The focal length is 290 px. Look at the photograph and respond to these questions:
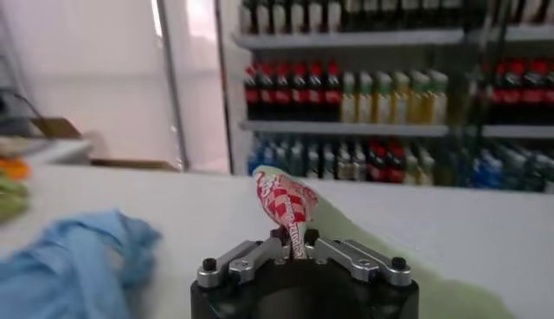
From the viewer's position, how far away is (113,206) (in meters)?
0.524

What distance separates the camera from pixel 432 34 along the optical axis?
3.438 ft

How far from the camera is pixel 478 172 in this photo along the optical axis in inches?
48.03

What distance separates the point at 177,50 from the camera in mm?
1846

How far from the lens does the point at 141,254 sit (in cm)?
38.0

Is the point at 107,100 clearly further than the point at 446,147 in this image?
Yes

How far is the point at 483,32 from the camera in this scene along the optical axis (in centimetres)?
95.3

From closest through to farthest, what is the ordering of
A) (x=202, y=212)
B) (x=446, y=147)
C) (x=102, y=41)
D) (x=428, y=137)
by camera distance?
(x=202, y=212)
(x=446, y=147)
(x=428, y=137)
(x=102, y=41)

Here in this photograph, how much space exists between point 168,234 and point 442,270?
392 millimetres

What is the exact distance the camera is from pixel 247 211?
498mm

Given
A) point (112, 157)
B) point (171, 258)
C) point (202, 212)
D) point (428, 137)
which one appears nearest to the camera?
point (171, 258)

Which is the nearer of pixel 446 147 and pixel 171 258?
pixel 171 258

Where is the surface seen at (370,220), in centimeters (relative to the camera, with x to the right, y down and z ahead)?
(15.4, 9.2, 46.8)

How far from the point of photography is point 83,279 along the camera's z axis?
30.2cm

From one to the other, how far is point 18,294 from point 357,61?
1439 mm

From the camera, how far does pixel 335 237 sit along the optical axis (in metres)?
0.427

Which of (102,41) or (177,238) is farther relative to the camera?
(102,41)

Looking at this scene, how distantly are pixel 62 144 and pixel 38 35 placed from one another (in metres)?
1.646

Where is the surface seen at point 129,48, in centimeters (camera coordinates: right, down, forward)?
(-98.0, -76.3, 188.1)

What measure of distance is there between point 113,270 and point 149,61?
1885mm

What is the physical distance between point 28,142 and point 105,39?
1.301m

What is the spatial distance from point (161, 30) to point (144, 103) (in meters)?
0.516

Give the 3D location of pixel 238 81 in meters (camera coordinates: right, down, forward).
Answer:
(-0.213, -0.452, 1.574)
